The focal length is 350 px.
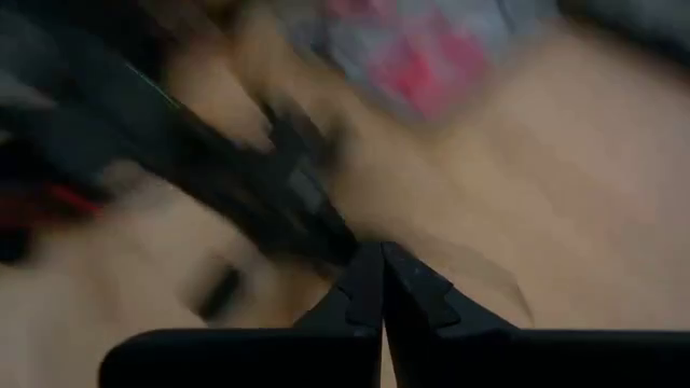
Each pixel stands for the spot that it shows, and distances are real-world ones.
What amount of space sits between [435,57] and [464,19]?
2.53 inches

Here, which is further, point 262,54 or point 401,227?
point 262,54

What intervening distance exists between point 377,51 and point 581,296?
29.6cm

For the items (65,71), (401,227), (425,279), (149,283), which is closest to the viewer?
(425,279)

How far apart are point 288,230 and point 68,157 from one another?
134mm

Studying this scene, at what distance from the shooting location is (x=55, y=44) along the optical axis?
176 mm

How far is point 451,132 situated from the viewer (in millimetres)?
337

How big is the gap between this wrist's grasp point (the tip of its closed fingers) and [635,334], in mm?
76

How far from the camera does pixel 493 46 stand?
1.151 ft

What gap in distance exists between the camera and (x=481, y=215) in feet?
0.955

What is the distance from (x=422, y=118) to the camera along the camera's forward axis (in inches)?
12.69

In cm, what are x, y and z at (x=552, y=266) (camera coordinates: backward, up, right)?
(-26.0, -5.4, 15.3)

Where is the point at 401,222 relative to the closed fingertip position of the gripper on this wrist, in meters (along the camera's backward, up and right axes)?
(-0.195, -0.005, 0.036)

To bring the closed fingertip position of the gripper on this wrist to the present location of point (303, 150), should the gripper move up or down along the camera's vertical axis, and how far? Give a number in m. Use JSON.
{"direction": "up", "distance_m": 0.047}

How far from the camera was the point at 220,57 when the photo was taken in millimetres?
477

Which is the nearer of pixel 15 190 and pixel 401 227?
pixel 401 227

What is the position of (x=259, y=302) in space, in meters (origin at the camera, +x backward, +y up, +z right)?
(-0.298, -0.091, -0.075)

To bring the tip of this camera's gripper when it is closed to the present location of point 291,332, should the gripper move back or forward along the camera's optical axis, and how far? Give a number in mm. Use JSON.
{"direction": "back", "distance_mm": 74}

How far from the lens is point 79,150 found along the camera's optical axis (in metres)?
0.174

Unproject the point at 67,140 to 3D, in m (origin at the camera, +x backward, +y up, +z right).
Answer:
(-0.173, 0.027, -0.140)

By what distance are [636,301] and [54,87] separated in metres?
0.373

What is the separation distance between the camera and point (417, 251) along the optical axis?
28.9 centimetres

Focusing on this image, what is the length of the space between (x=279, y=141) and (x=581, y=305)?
235 mm

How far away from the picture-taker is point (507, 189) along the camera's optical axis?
0.297 metres

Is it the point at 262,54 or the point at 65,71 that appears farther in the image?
the point at 262,54

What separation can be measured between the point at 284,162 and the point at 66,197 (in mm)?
331

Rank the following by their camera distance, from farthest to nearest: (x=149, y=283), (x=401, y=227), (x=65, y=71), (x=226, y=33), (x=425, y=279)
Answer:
(x=226, y=33), (x=149, y=283), (x=401, y=227), (x=65, y=71), (x=425, y=279)
